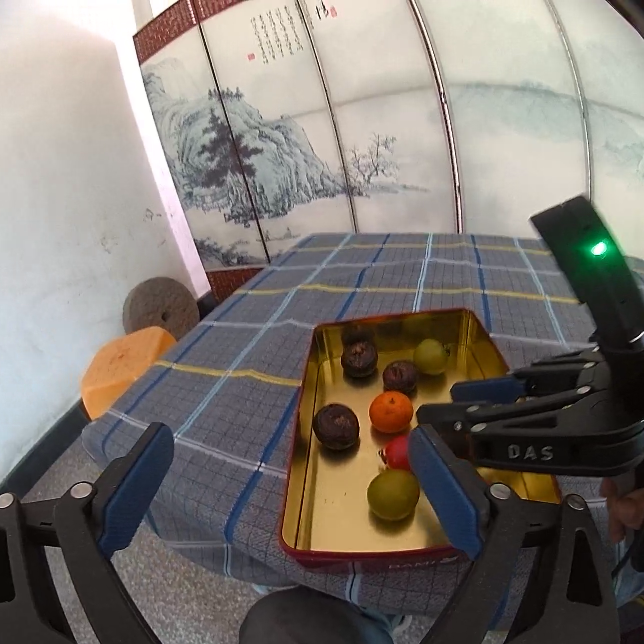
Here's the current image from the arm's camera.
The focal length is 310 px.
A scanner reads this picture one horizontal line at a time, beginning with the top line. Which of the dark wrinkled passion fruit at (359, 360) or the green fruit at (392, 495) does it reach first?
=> The dark wrinkled passion fruit
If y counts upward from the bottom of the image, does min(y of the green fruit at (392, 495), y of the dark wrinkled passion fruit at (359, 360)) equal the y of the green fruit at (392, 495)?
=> Yes
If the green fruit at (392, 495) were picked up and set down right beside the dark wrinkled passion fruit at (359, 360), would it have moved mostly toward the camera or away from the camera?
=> Away from the camera
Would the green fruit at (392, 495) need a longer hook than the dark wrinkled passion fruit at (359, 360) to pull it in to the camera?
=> No
